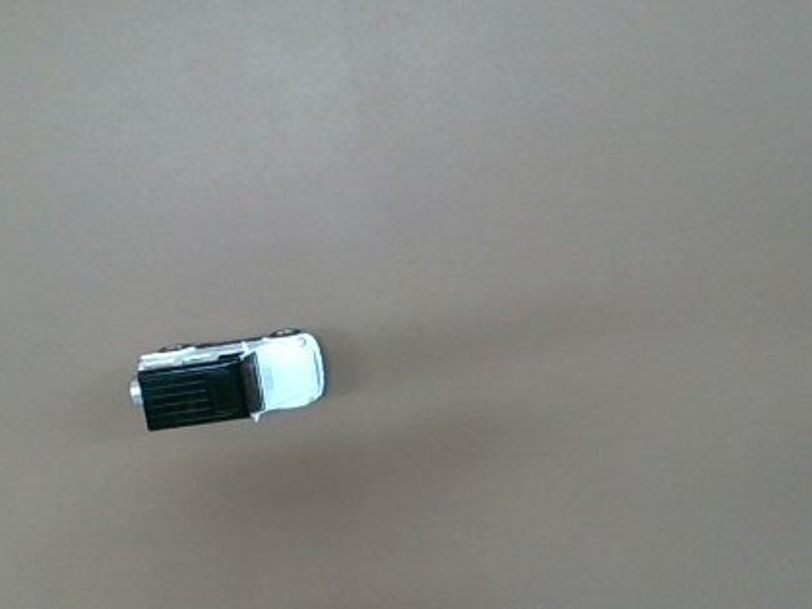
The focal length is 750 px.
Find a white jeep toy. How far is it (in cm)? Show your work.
Location: (229, 383)
Edge pixels: (130, 394), (324, 368)
Apparent size = sqrt((324 - 130)^2 + (394 - 368)^2) = 196 px
Real size: about 13.3 cm
Depth = focal length * real size / apparent size = 750 * 13.3 / 196 = 50.9 cm
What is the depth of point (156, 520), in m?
0.57
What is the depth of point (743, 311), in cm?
54.0
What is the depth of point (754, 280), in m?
0.54
